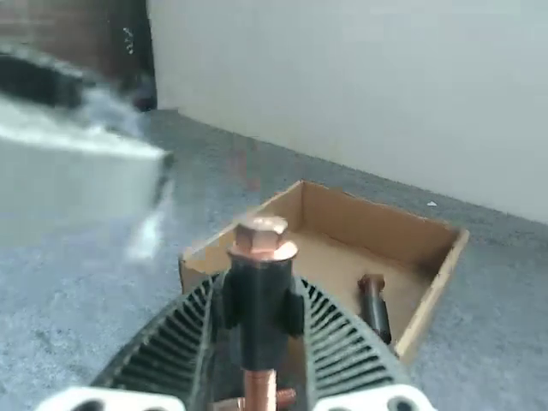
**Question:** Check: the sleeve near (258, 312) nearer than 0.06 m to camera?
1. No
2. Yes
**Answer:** 1

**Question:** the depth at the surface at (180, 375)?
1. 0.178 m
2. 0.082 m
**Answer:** 2

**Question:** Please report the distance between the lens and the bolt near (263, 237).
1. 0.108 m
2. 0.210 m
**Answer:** 1

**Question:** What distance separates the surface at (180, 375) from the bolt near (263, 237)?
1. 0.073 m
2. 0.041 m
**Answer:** 2

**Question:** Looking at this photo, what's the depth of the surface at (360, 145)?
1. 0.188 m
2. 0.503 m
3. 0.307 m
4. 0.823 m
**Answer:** 2

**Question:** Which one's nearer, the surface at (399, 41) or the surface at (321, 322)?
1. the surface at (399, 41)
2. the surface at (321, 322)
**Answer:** 2

